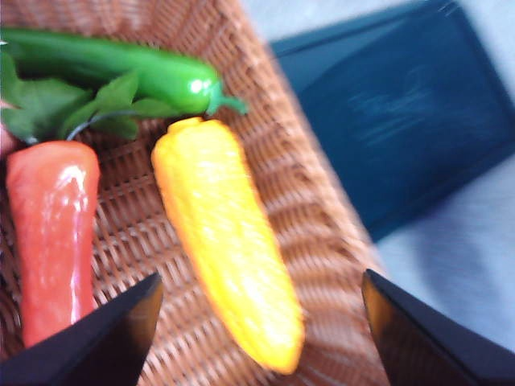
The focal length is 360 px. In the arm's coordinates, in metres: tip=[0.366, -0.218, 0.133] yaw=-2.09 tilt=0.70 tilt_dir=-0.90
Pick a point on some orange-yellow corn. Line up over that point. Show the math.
Orange-yellow corn: pixel (229, 250)
Spot straight below the gripper: (230, 286)
Error right in the image ≈ 0.000 m
Error up in the image ≈ 0.017 m
Image right, in the arm's axes = (cos(yaw), sin(yaw)) = (cos(-2.09), sin(-2.09)) = (-0.496, -0.868)
Image up, in the arm's axes = (-sin(yaw), cos(yaw)) = (0.868, -0.496)
Move = error right × image right + error up × image up = 0.000 × (-0.496, -0.868) + 0.017 × (0.868, -0.496) = (0.015, -0.008) m
Target = tip + move = (0.366, -0.218) + (0.015, -0.008) = (0.381, -0.226) m
Distance to move = √(0.015² + (-0.008)²) = 0.017 m
Lined up before moving (within 0.02 m)? 0.017 < 0.02, so yes
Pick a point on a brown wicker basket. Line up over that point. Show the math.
Brown wicker basket: pixel (314, 218)
Spot straight below the gripper: (230, 286)
Error right in the image ≈ 0.045 m
Error up in the image ≈ 0.036 m
Image right, in the arm's axes = (cos(yaw), sin(yaw)) = (cos(-2.09), sin(-2.09)) = (-0.496, -0.868)
Image up, in the arm's axes = (-sin(yaw), cos(yaw)) = (0.868, -0.496)
Move = error right × image right + error up × image up = 0.045 × (-0.496, -0.868) + 0.036 × (0.868, -0.496) = (0.009, -0.057) m
Target = tip + move = (0.366, -0.218) + (0.009, -0.057) = (0.375, -0.275) m
Distance to move = √(0.009² + (-0.057)²) = 0.058 m
Lined up before moving (within 0.02 m)? 0.058 ≥ 0.02, so no
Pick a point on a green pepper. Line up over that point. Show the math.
Green pepper: pixel (121, 67)
Spot straight below the gripper: (230, 286)
Error right in the image ≈ -0.059 m
Error up in the image ≈ 0.111 m
Image right, in the arm's axes = (cos(yaw), sin(yaw)) = (cos(-2.09), sin(-2.09)) = (-0.496, -0.868)
Image up, in the arm's axes = (-sin(yaw), cos(yaw)) = (0.868, -0.496)
Move = error right × image right + error up × image up = -0.059 × (-0.496, -0.868) + 0.111 × (0.868, -0.496) = (0.126, -0.004) m
Target = tip + move = (0.366, -0.218) + (0.126, -0.004) = (0.492, -0.222) m
Distance to move = √(0.126² + (-0.004)²) = 0.126 m
Lined up before moving (within 0.02 m)? 0.126 ≥ 0.02, so no
